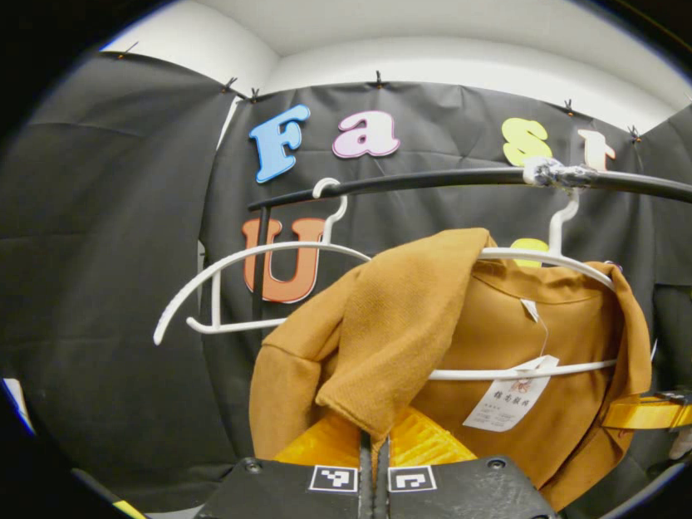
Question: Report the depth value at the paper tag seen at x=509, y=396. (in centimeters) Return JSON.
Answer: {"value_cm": 13.6}

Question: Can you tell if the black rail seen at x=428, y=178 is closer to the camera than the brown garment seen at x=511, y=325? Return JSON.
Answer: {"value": false}

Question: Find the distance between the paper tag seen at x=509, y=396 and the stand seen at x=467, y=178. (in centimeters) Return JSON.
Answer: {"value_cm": 19.7}

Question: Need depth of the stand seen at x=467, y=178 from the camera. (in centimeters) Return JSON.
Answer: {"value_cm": 20.0}

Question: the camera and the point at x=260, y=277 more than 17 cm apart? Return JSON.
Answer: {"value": true}

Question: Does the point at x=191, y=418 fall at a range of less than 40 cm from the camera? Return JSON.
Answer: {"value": false}

